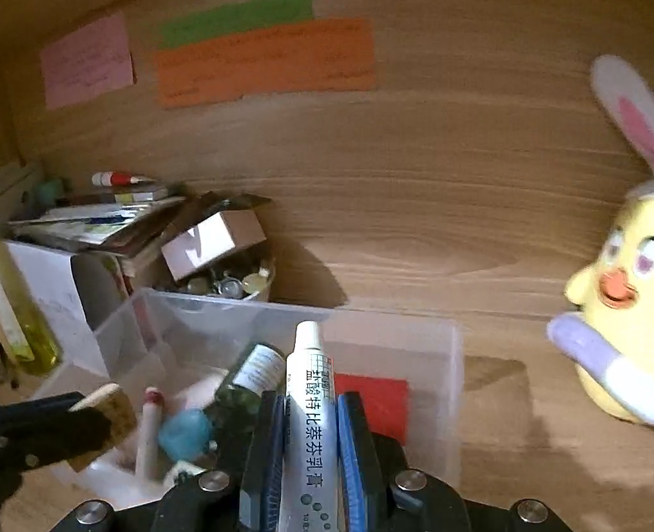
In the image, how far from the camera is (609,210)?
0.961 feet

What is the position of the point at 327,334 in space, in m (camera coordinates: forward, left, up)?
(0.278, 0.000, -0.048)

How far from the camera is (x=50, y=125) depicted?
0.387 meters

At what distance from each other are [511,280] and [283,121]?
255 millimetres

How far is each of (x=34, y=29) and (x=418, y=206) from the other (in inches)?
19.42

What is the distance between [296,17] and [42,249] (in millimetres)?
289

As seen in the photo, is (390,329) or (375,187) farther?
(375,187)

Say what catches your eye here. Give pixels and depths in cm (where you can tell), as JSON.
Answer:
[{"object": "white ointment tube", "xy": [310, 427], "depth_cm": 10.5}, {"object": "beige cork-like block", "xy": [121, 415], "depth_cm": 14.2}, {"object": "red packet", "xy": [378, 402], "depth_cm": 25.4}, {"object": "green bottle", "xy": [249, 382], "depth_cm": 25.6}, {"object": "blue tape roll", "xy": [185, 434], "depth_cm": 23.5}, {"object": "clear plastic bin", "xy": [449, 369]}]

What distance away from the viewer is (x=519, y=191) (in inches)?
12.36

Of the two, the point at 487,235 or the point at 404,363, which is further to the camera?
the point at 487,235

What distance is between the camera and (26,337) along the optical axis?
31.2 centimetres

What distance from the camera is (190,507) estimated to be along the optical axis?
0.063 m

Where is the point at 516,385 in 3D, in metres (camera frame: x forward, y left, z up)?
(0.290, -0.157, -0.094)

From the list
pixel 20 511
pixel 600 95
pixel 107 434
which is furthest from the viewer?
pixel 600 95

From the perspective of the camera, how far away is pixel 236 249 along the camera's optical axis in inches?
13.23

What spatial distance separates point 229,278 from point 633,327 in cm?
32.1

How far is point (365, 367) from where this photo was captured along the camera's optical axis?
0.927 ft

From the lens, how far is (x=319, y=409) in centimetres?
11.1
